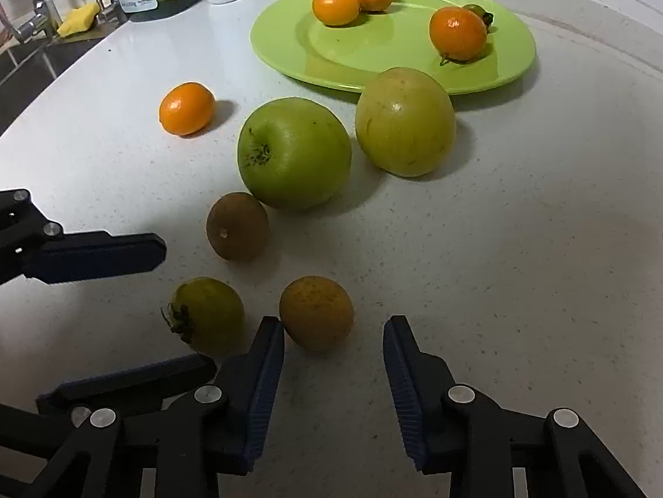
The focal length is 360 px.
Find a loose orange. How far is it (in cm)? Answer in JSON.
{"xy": [187, 108], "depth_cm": 19.3}
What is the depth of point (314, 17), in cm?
27.7
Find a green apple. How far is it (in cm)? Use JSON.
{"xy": [294, 153], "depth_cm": 13.7}
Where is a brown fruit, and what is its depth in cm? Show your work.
Position in the image: (237, 227)
Endpoints: (237, 192), (237, 261)
Size in the image = 261 - 192 = 69 px
Actual size ~ 2.9 cm
Distance = focal length * actual size / size in the image = 360 * 2.9 / 69 = 15.1 cm
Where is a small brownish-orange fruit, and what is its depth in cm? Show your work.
Position in the image: (317, 312)
Endpoints: (288, 285), (344, 341)
Size in the image = sqrt((344 - 288)**2 + (341 - 285)**2) = 79 px
Actual size ~ 2.8 cm
Distance = focal length * actual size / size in the image = 360 * 2.8 / 79 = 12.8 cm
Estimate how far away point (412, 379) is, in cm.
8.6
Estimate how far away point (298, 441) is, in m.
0.115
